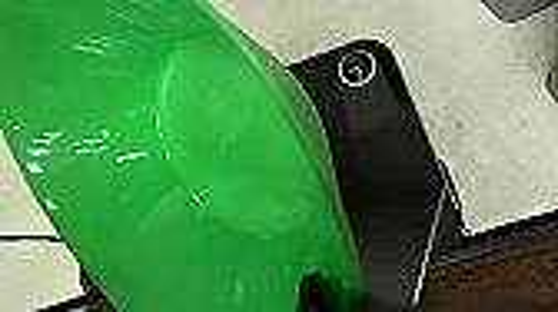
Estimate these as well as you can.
the bright green round plastic bowl @ (184,167) z distance from camera: 19.4 centimetres
measured depth of pixel (197,237): 19.1 centimetres
camera range to pixel (14,94): 17.0 centimetres
sensor-to-pixel (357,51) distance: 44.7 centimetres
